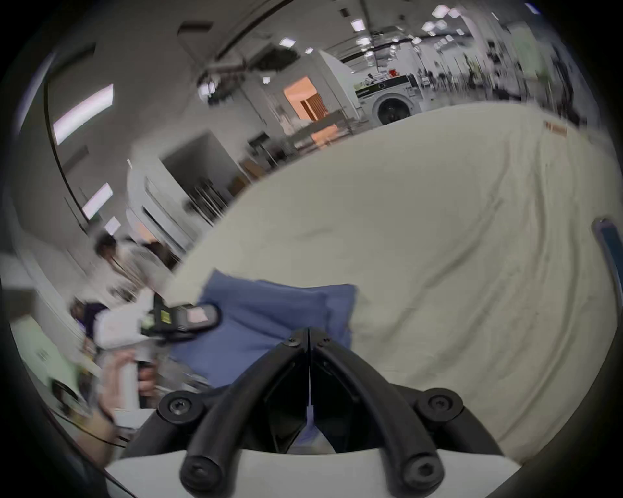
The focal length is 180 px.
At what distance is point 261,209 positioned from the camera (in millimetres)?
828

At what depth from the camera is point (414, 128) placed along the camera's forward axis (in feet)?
1.878

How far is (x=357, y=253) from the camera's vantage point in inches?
10.99

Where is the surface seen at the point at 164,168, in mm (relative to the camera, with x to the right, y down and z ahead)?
(-3709, -2053, 3396)

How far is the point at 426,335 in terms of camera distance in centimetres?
14.4

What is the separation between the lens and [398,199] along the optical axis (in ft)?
1.019

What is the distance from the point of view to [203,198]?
3876 millimetres

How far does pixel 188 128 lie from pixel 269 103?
313.7 cm

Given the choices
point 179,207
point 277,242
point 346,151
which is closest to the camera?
point 277,242

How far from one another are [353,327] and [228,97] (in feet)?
24.950

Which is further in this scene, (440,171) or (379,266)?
(440,171)

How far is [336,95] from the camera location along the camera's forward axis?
192.60 inches

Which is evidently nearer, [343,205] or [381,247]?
[381,247]

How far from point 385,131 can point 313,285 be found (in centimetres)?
85.3

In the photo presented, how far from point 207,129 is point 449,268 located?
6.496 meters

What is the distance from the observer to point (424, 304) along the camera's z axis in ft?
0.542

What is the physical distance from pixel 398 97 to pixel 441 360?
83.58 inches

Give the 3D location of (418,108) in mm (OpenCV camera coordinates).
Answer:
(1081, -1434, 1295)

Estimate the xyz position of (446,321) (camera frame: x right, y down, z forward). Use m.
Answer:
(0.131, 0.070, 0.139)

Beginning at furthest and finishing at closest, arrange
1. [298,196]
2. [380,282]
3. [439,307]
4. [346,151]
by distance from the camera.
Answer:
[346,151] → [298,196] → [380,282] → [439,307]

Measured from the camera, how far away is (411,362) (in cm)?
13.5

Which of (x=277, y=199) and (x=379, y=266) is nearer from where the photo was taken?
(x=379, y=266)

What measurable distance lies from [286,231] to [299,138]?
1862 millimetres
